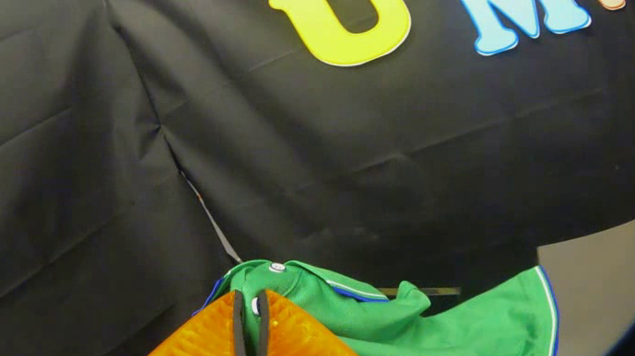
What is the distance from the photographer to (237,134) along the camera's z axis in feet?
2.624

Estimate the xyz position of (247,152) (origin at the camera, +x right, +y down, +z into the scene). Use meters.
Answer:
(-0.191, -0.082, 0.813)

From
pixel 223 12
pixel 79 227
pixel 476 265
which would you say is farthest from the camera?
pixel 476 265

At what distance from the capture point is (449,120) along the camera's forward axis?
2.268ft

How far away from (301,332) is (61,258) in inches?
29.27

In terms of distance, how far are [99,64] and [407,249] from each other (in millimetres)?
1126

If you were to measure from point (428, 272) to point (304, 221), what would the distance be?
427 millimetres

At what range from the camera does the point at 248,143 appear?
806 millimetres

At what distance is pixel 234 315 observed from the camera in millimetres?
111

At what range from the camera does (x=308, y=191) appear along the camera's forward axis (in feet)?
2.742

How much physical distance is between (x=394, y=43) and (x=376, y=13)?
0.099 metres

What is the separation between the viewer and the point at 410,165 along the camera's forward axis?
29.85 inches

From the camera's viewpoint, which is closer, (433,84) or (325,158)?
(433,84)

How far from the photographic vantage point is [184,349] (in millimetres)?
81

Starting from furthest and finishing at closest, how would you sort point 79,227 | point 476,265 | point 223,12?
point 476,265 → point 223,12 → point 79,227

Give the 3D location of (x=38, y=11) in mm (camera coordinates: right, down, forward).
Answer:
(-867, -635, 500)

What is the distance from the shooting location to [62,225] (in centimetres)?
53.2

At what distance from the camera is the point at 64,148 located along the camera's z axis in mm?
571

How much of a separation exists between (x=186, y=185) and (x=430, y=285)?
0.830m

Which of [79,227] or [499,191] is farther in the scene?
[499,191]

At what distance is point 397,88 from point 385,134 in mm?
136

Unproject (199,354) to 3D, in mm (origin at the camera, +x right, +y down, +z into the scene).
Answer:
(-36, 70, 80)

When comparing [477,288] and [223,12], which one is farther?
[477,288]
